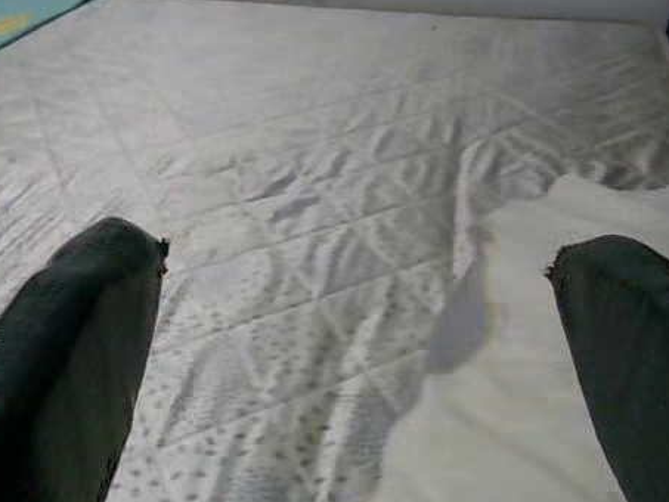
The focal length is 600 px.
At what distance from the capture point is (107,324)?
7.4 cm

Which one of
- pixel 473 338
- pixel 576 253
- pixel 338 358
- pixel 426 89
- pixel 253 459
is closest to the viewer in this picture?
pixel 576 253

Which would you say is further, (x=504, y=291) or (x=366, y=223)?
(x=366, y=223)

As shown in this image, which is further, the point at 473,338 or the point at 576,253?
the point at 473,338

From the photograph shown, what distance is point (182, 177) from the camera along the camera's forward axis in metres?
0.782

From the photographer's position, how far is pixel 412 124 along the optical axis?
34.40 inches

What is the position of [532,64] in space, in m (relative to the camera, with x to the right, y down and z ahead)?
(0.330, -0.312, 1.012)

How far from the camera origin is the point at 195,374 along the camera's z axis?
0.541 metres

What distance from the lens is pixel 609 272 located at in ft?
0.294

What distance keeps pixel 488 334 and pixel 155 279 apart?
321 mm

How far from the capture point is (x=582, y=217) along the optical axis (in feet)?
1.539

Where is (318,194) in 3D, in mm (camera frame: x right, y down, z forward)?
(-21, -70, 750)

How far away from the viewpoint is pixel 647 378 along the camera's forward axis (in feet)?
0.264

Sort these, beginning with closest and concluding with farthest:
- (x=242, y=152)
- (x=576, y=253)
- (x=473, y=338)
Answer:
1. (x=576, y=253)
2. (x=473, y=338)
3. (x=242, y=152)

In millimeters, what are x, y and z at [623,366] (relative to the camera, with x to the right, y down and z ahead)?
(40, 16, 86)

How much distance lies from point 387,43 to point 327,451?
32.78 inches

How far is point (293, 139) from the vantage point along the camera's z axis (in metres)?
0.854

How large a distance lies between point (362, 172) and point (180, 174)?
238 mm

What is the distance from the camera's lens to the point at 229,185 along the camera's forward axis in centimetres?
76.8

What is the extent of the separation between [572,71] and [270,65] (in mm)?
503

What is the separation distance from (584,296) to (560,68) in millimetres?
1001

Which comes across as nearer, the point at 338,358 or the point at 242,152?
the point at 338,358

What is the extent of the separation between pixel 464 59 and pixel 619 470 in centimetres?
102.9
